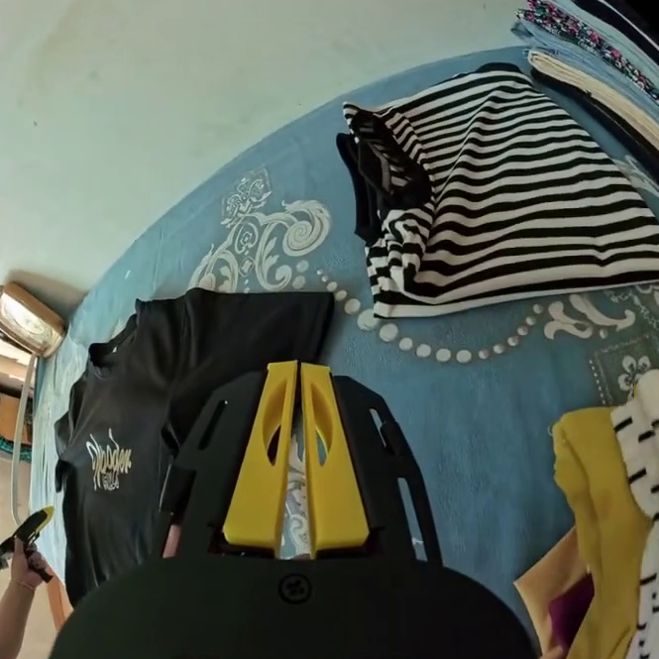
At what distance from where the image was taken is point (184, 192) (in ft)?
2.159

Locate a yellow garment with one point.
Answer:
[600, 525]

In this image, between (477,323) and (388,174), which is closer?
(477,323)

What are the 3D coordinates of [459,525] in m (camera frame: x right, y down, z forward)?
(0.104, 0.142, 0.165)

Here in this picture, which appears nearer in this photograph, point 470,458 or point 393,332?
point 470,458

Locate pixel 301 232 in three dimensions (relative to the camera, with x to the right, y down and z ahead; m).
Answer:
(-0.036, -0.133, 0.371)

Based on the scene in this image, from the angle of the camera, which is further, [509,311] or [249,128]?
[249,128]

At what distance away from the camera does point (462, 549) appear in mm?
155

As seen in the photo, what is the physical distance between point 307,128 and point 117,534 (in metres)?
0.857

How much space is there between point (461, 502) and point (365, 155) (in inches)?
14.45

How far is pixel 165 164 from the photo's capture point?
1.882 feet

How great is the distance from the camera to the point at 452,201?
0.830 feet

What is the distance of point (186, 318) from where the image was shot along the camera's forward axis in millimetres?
409

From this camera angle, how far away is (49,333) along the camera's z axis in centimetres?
89.3

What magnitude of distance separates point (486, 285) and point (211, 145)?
26.65 inches

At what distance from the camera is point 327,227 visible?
352mm

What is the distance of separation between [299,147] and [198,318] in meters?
0.368

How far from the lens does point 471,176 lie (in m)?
0.267
